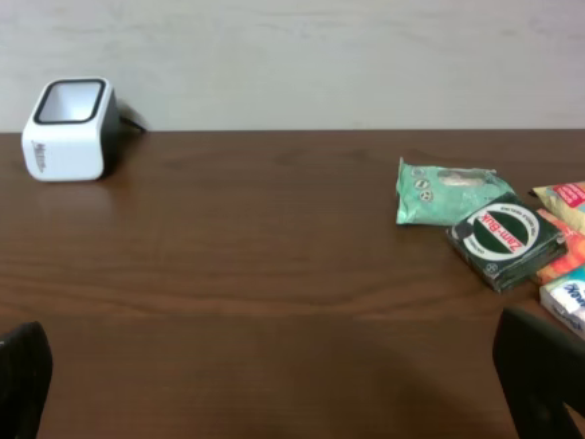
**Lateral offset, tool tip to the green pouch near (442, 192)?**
right: 16.7 cm

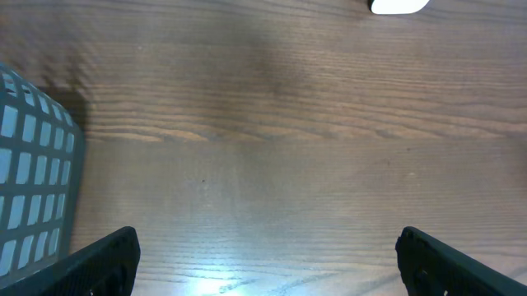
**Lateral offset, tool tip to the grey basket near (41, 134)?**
left: 21.0 cm

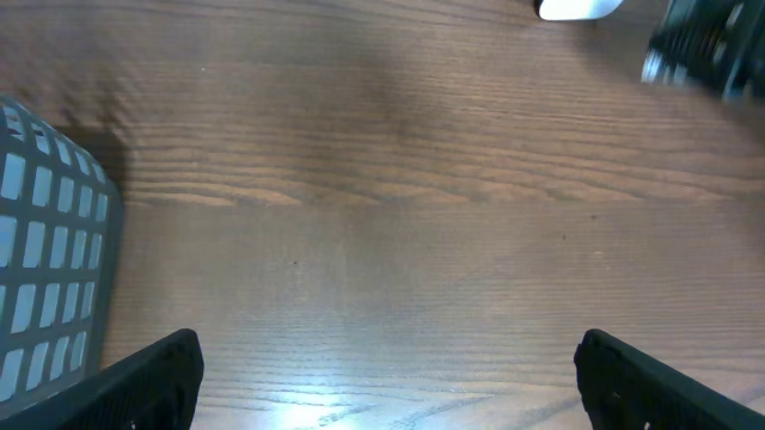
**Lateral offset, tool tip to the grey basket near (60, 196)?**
left: 21.0 cm

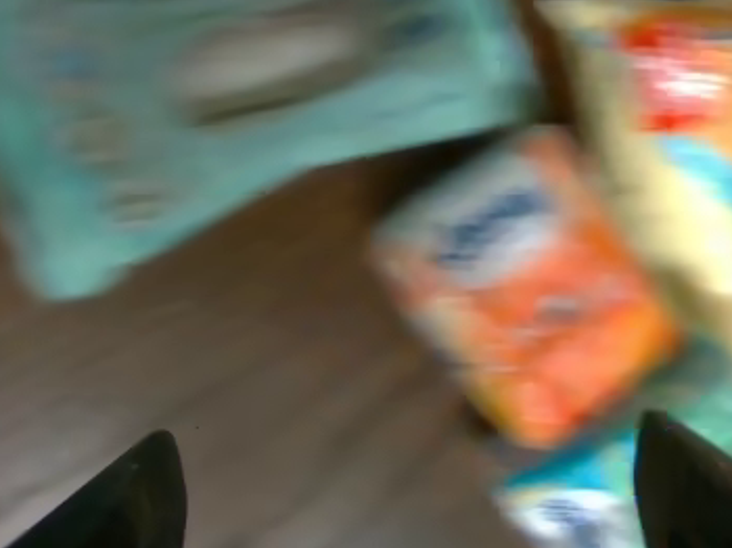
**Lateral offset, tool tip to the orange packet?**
right: 3.3 cm

